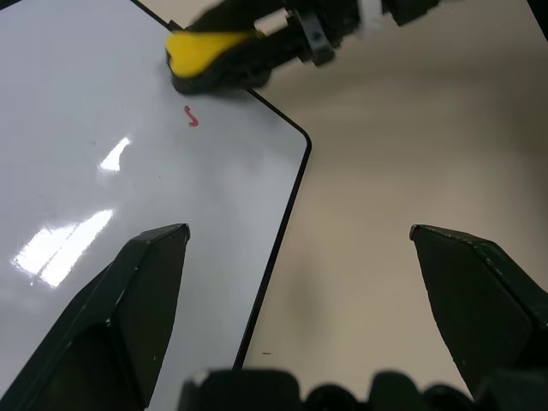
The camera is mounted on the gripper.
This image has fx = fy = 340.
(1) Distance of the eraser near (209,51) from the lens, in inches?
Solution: Maybe 7.9 inches.
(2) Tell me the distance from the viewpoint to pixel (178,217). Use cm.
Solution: The camera is 17.7 centimetres from pixel (178,217).
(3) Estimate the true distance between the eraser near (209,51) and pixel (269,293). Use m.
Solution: Approximately 0.146 metres.
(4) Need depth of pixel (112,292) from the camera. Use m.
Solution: Estimated at 0.063 metres.
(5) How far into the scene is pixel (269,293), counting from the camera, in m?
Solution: About 0.189 metres from the camera.
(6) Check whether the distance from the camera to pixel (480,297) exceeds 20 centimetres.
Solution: No
